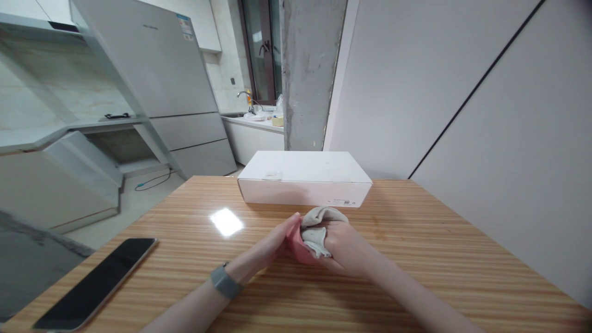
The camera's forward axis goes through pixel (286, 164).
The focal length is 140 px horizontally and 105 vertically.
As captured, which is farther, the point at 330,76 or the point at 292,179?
the point at 330,76

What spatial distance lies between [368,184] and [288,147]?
597 mm

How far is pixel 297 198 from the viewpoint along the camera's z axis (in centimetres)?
41.0

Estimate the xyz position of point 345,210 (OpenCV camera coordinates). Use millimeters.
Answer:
(172, 179, 423)

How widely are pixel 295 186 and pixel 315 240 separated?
16.9 cm

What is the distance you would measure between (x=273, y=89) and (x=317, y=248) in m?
1.919

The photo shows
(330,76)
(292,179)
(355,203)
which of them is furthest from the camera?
(330,76)

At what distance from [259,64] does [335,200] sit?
2.132 metres

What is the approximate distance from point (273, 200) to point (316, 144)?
0.446 meters

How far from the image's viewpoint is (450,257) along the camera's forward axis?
29.8 centimetres

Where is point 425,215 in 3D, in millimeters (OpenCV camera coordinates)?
(380, 186, 394)

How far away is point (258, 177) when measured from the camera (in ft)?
1.272

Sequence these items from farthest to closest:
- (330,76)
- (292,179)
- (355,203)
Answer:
(330,76)
(355,203)
(292,179)

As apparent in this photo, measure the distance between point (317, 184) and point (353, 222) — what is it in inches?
6.60

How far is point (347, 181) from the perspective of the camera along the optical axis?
1.184 feet

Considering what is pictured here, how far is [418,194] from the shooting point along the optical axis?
1.551 ft

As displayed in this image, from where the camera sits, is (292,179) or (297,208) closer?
(292,179)

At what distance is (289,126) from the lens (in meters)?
0.788

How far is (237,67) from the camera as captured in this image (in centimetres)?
175.4

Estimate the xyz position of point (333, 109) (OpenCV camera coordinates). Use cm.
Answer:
(20.7, -31.7, 63.3)

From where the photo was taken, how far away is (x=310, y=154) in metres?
0.523

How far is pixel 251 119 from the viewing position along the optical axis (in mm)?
1255
